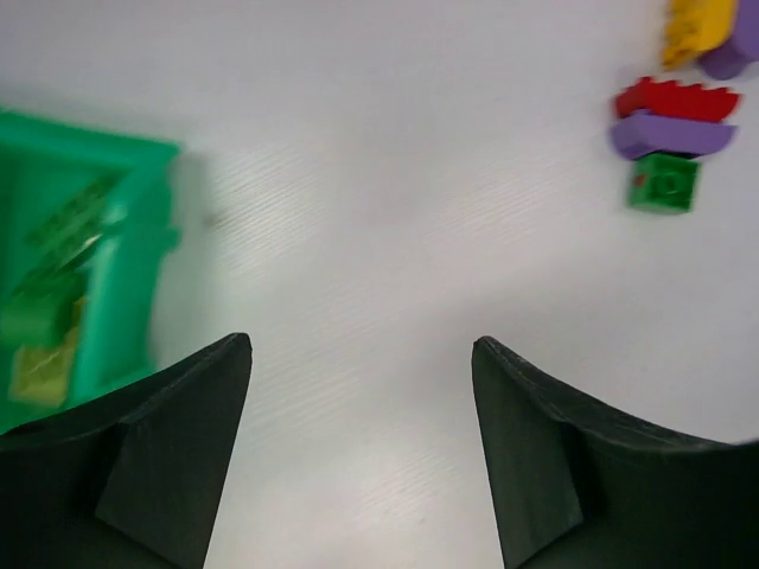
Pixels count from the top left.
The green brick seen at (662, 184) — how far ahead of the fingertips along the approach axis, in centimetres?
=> 15 cm more.
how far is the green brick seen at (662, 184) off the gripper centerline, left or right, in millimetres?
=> Approximately 184 mm right.
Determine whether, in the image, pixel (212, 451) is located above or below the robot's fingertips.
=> Pixel (212, 451) appears below the robot's fingertips in the image.
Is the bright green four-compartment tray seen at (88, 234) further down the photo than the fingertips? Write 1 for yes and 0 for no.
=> 0.
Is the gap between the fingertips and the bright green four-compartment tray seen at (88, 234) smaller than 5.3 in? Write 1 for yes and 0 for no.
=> 0
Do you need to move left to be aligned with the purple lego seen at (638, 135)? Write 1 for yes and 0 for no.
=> 0
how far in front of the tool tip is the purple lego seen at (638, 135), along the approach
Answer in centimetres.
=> About 17 cm, forward only.
